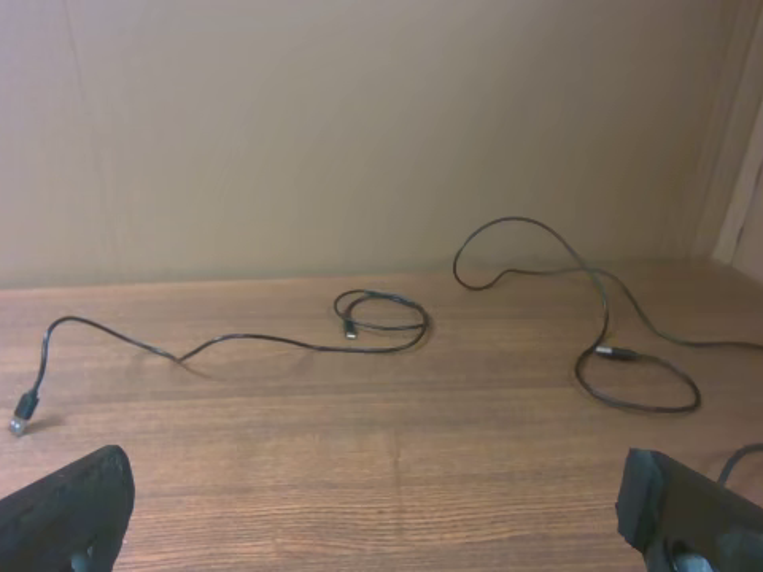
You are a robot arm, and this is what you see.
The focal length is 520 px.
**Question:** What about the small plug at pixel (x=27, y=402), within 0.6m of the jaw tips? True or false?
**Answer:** true

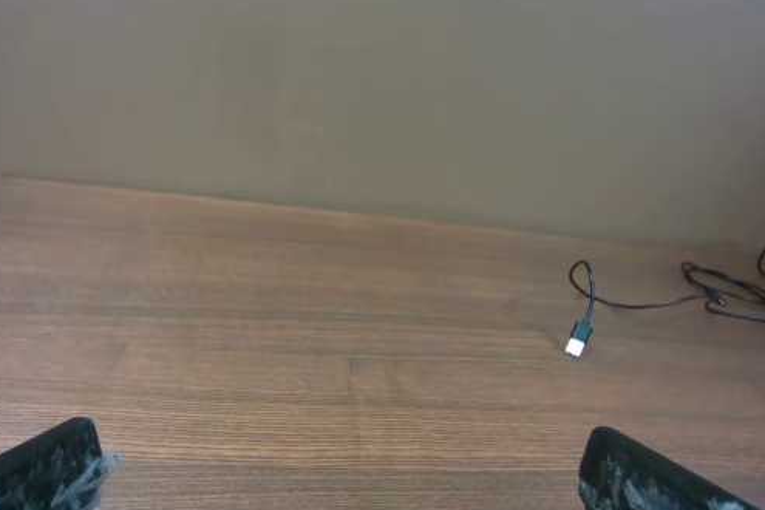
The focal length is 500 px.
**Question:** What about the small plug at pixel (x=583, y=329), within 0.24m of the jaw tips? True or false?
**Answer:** false

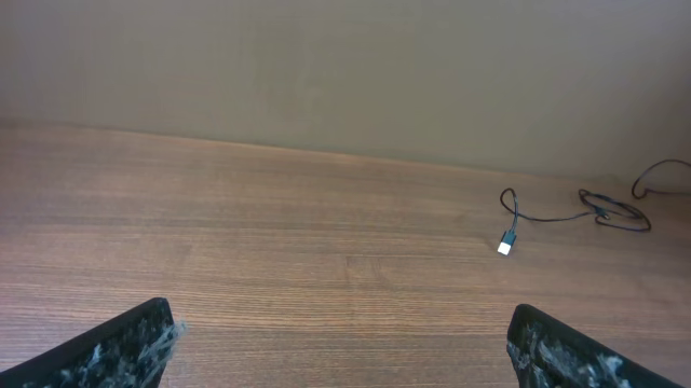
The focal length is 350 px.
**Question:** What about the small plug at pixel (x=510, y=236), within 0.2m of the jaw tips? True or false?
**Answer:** false

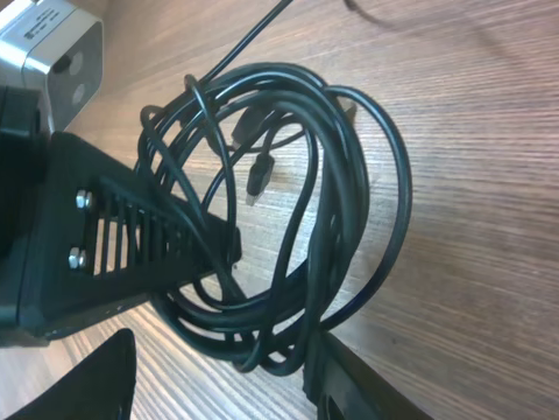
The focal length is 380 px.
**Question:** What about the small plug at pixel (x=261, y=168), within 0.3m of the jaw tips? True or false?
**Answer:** true

